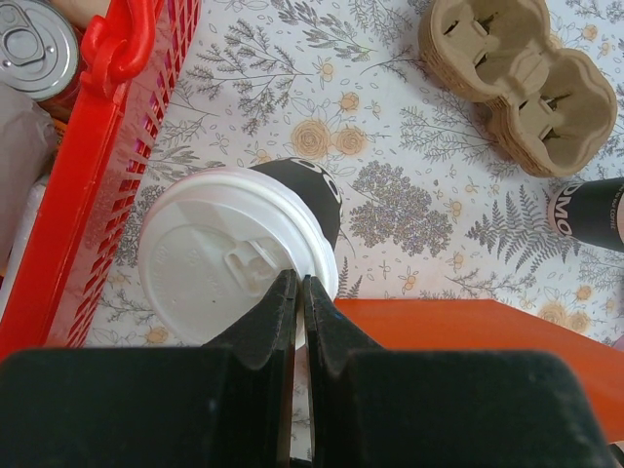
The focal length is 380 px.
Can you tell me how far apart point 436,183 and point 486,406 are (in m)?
0.412

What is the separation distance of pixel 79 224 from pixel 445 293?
0.387m

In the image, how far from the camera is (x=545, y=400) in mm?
30

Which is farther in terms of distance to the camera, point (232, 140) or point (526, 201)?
point (526, 201)

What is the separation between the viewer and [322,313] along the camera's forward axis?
100 millimetres

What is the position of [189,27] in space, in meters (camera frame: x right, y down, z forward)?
(-0.091, -0.167, 0.302)

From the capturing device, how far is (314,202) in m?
0.181

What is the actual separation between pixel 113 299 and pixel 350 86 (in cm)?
31.5

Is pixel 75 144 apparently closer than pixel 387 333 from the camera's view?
Yes

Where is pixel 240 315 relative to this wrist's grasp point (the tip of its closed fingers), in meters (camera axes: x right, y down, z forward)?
(-0.026, 0.015, 0.011)

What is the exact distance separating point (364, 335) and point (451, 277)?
0.380 metres

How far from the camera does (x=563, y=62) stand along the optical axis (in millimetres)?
357

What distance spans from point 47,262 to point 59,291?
0.60 inches

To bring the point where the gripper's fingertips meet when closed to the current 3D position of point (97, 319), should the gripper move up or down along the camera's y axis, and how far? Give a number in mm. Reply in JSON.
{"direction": "down", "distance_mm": 61}

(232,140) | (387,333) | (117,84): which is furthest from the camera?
(232,140)

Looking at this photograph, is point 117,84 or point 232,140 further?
point 232,140

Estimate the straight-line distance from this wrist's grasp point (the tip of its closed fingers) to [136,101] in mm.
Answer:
146

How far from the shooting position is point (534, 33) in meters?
0.351

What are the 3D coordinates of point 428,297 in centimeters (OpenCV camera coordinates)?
(14.0, 6.8, 43.0)

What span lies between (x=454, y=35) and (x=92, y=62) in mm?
356

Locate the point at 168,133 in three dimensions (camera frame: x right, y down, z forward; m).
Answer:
(-0.128, -0.098, 0.359)

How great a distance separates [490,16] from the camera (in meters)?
0.362

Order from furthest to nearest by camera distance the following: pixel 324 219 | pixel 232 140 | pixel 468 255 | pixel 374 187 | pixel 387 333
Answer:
pixel 468 255 > pixel 374 187 > pixel 232 140 > pixel 387 333 > pixel 324 219

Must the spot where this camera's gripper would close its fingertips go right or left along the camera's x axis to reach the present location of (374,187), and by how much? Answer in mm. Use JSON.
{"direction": "right", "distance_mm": 75}

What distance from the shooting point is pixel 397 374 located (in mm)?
31

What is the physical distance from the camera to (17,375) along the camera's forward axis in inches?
1.23

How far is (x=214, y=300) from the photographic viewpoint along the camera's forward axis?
16.0 centimetres
